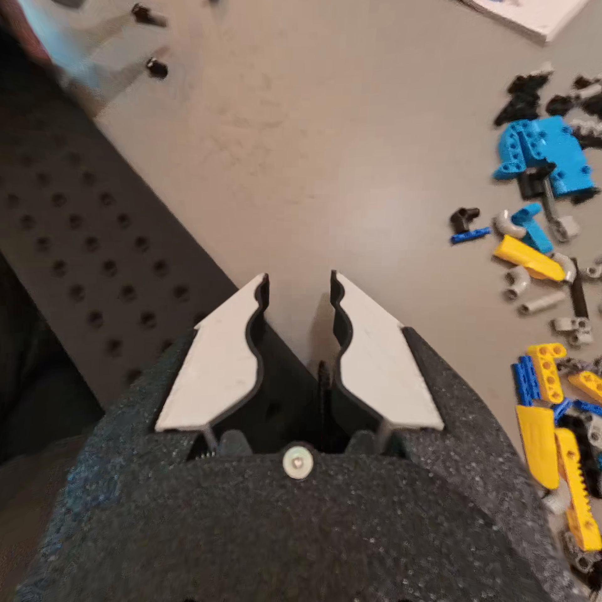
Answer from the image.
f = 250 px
- The point at (591,7): more than 130 mm from the lens or not? (yes/no)
- Yes.
- Find the real distance, not the image one, between the point at (595,585) and the point at (268,360). Measure in mm.
- 194 mm.
- Estimate the distance between the camera and the point at (595,585). Measure in mm.
- 123 mm.
- Depth to the point at (268,360), please. Measure in mm.
- 142 mm.
- Say the depth of the point at (104,13). Measure in mm.
- 226 mm.
- Tell me how far into the scene the point at (205,119) sits, measured from the camera. Measure in mm.
- 198 mm.
